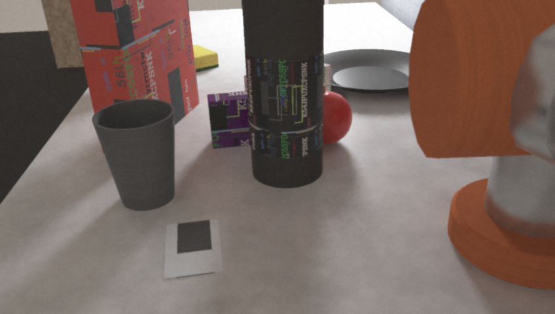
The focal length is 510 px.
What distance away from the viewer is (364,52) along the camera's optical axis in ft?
3.30

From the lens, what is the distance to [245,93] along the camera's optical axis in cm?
68.4

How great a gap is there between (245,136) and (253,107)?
12.8 centimetres

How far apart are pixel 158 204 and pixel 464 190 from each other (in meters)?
0.33

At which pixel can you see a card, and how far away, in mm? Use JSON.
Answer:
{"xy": [192, 249], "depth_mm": 496}

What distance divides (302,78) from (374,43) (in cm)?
65.5

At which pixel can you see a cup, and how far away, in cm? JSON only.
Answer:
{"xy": [139, 150], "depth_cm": 51.8}

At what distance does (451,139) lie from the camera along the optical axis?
30.0cm

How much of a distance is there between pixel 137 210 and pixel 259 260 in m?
0.17

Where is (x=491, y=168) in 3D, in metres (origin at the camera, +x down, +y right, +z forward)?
(0.010, 0.195, 0.460)

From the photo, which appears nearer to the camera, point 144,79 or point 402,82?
point 144,79

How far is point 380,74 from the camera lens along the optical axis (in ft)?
3.06

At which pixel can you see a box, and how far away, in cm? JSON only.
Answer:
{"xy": [229, 119], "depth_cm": 67.6}

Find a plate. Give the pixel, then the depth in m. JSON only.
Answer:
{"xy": [369, 70], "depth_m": 0.958}

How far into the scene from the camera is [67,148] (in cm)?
70.8

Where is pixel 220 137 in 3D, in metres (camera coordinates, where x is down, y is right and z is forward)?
(-0.027, -0.077, 0.685)

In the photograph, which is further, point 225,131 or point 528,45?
point 225,131

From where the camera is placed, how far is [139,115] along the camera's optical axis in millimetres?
581

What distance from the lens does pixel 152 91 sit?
0.69 m

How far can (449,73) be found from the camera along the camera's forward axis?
11.56 inches

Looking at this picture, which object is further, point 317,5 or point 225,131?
point 225,131
